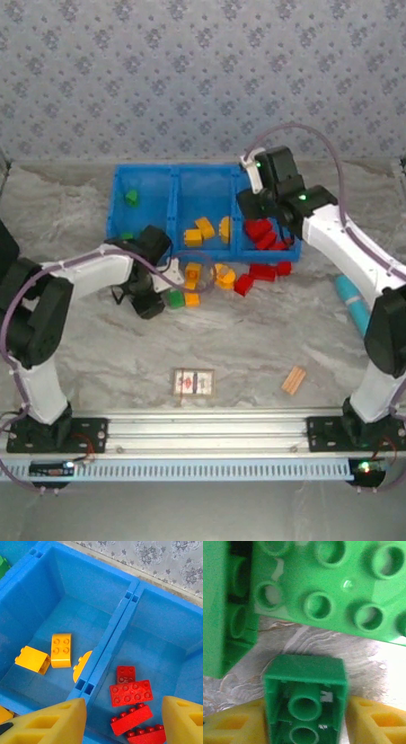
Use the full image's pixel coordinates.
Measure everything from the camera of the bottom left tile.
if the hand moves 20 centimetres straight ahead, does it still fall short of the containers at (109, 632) no
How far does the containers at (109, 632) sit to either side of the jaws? left by 17 millimetres
